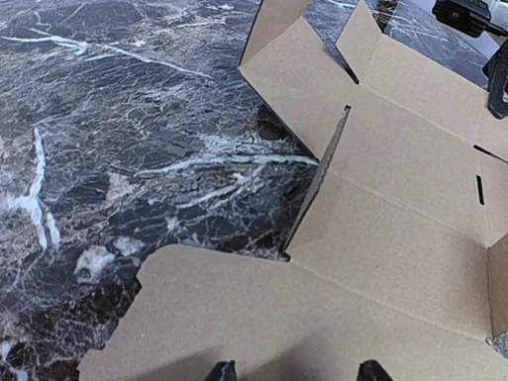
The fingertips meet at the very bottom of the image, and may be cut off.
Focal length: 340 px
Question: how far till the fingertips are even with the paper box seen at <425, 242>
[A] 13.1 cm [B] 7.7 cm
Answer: [B] 7.7 cm

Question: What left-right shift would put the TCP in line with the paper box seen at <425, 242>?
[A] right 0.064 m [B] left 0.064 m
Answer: [A] right 0.064 m

